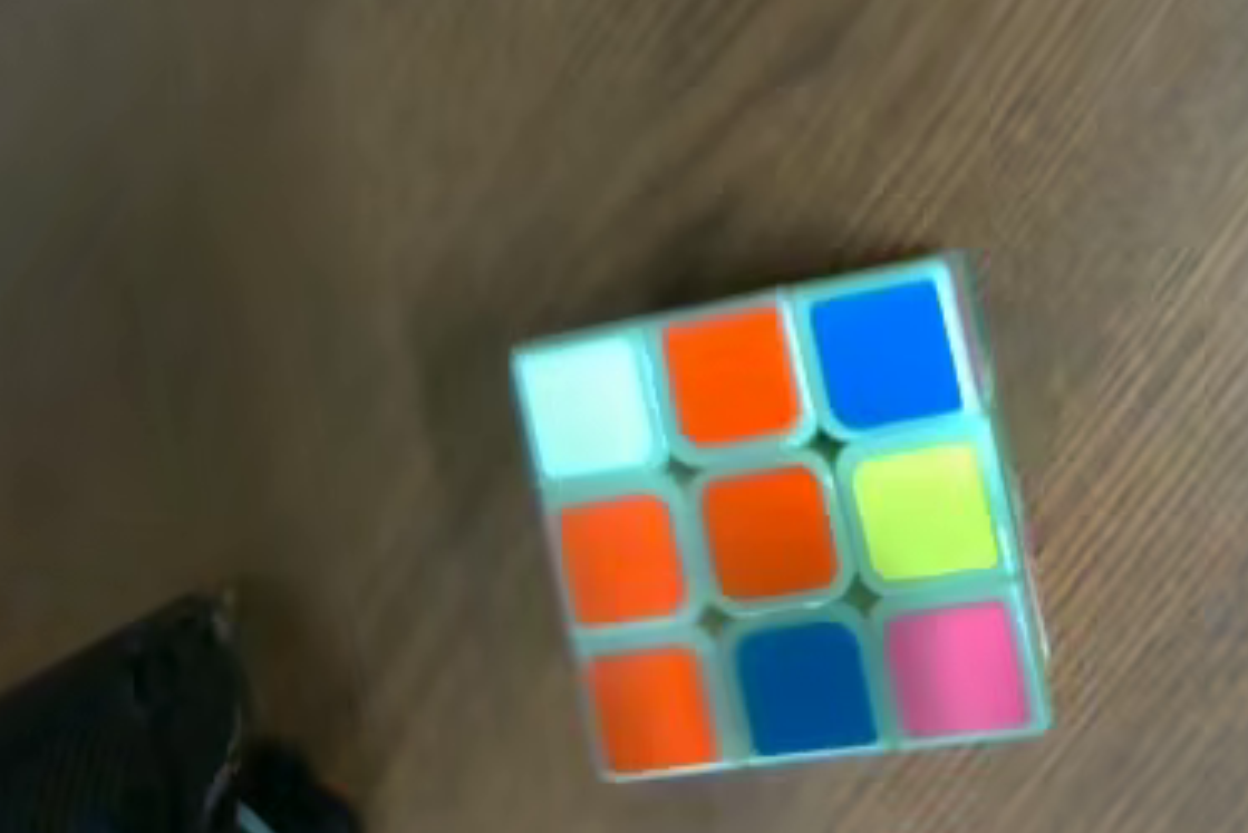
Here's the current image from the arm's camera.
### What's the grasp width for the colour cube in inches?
2.2 inches

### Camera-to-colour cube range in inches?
5.0 inches

